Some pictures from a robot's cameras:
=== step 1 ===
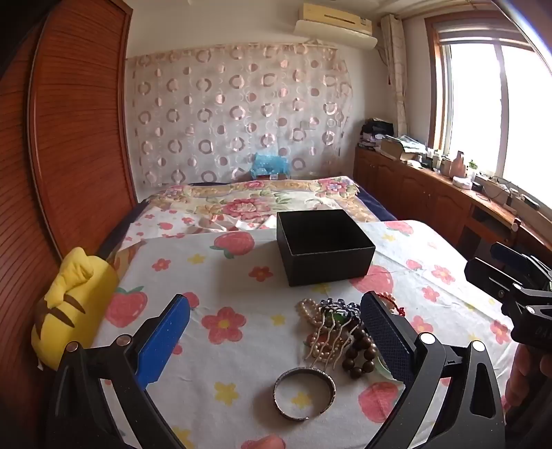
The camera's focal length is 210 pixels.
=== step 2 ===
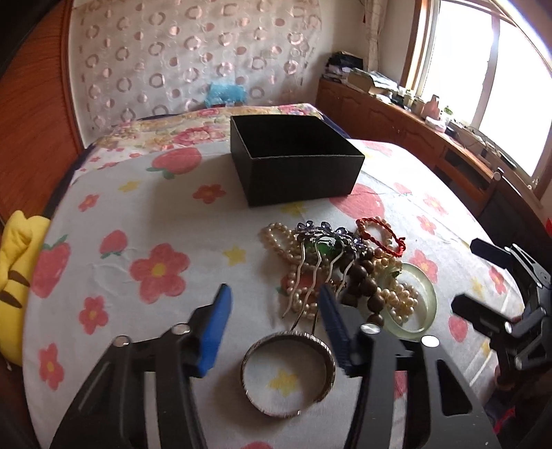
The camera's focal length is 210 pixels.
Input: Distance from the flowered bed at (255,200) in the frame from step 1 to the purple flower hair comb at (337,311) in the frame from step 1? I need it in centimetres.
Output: 109.1
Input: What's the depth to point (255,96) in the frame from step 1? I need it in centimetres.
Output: 172.4
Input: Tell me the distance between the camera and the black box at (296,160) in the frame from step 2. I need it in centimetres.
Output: 18.6
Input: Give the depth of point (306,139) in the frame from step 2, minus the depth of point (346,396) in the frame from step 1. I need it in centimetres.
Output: 13.2
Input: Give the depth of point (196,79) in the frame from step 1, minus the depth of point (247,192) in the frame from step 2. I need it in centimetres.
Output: 130.8
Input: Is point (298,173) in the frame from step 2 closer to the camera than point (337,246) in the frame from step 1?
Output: Yes.
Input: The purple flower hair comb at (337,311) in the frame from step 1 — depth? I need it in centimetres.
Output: 23.9
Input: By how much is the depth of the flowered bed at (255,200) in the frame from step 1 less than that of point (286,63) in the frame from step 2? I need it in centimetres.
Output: 27.4
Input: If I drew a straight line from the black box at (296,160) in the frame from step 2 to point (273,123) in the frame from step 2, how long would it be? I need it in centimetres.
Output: 12.1
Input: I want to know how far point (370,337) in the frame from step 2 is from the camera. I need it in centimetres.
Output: 6.7
